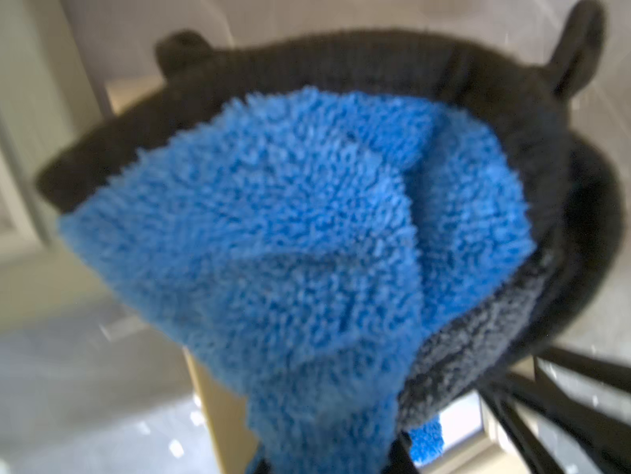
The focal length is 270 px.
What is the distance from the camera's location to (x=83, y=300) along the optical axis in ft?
0.297

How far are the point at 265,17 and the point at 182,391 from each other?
0.424ft

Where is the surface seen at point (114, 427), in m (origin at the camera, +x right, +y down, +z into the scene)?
(-0.070, 0.062, 0.098)

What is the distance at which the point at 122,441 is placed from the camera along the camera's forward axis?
100 mm

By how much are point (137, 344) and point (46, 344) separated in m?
0.025

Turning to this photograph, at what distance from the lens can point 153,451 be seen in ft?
0.337

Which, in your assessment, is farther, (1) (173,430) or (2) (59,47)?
(1) (173,430)

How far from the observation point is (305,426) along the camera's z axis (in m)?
0.054

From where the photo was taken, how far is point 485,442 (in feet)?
0.483

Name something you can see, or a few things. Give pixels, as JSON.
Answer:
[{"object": "bunched cloth", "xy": [298, 247]}]

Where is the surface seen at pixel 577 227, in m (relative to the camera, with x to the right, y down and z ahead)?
(0.061, -0.002, 0.059)

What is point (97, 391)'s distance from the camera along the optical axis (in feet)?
0.313

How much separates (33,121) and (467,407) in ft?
0.686

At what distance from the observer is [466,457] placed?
0.145 metres

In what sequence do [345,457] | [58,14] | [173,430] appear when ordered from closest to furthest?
[345,457]
[58,14]
[173,430]

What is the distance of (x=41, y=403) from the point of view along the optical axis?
0.301ft

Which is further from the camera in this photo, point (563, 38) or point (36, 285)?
point (36, 285)

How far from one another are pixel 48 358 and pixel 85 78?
8.3cm
